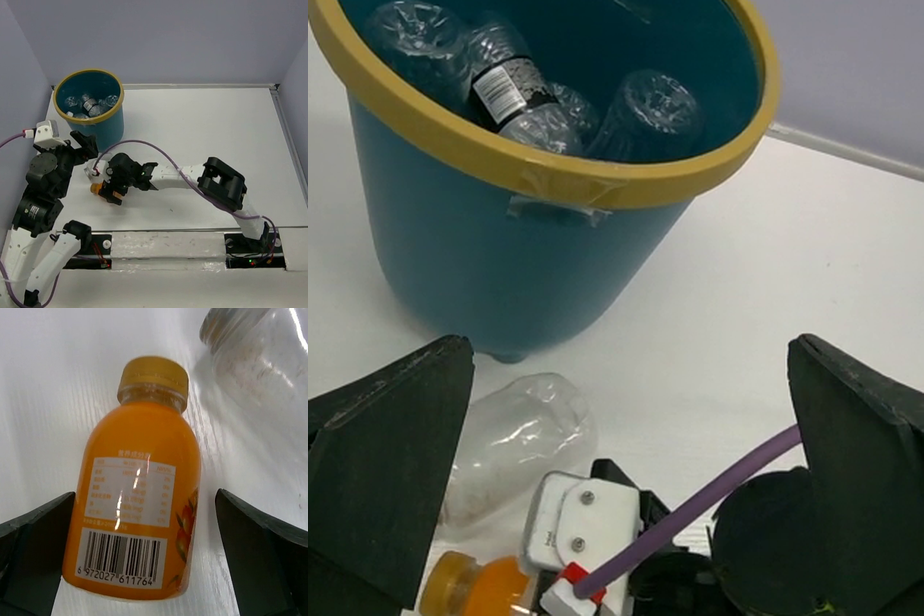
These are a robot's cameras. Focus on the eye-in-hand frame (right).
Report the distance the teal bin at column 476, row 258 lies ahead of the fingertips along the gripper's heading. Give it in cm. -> 13.2 cm
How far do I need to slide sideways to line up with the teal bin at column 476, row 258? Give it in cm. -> 9.4 cm left
